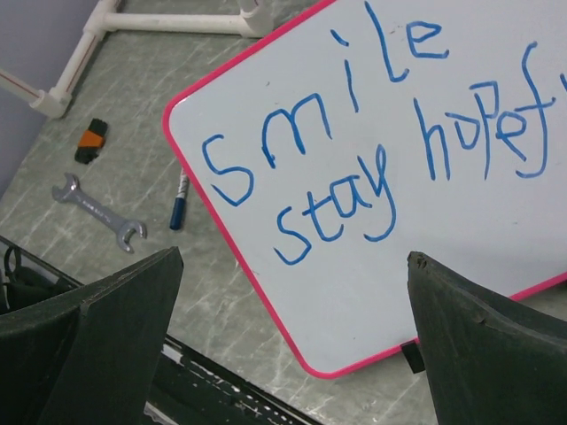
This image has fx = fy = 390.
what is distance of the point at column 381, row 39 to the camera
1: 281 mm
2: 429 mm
1
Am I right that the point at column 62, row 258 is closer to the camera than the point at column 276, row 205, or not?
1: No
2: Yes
1
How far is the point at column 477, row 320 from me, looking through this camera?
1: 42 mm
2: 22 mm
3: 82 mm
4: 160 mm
3
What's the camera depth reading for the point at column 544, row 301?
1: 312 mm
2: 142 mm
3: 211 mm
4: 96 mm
1
